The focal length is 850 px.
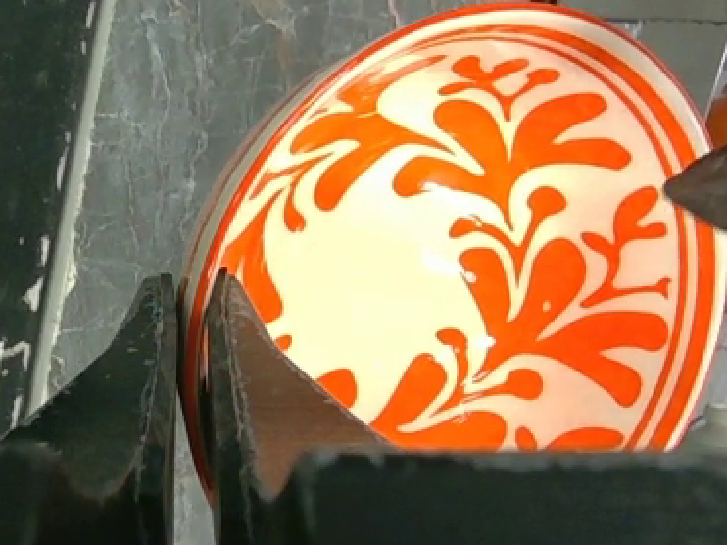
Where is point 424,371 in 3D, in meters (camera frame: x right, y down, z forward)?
(0.013, 0.022, 0.201)

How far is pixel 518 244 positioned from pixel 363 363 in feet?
0.144

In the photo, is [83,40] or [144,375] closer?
[144,375]

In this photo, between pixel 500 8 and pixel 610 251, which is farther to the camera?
pixel 610 251

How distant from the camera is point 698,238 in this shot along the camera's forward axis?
0.183 m

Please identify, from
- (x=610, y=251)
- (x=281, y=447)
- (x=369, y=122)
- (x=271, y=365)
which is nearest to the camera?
(x=281, y=447)

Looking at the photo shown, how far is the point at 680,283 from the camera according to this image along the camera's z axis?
0.188m

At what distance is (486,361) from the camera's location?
205 mm

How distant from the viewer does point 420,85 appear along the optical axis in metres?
0.167

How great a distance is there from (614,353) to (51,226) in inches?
5.42

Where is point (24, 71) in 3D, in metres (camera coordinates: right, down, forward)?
(-0.082, -0.049, 0.193)

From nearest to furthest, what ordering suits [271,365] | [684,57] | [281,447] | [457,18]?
1. [281,447]
2. [271,365]
3. [457,18]
4. [684,57]

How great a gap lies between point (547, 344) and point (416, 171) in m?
0.050

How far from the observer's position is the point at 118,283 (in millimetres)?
235

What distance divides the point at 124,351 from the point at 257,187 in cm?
4.0

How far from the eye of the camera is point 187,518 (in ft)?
0.268

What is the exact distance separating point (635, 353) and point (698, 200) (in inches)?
2.42

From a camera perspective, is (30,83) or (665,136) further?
(30,83)

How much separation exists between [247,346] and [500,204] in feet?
0.330

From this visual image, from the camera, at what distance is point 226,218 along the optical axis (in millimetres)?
130

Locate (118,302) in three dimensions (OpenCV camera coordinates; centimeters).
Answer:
(-7.0, 0.9, 23.7)

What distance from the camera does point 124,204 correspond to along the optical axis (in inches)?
9.01

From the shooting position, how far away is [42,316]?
218 mm
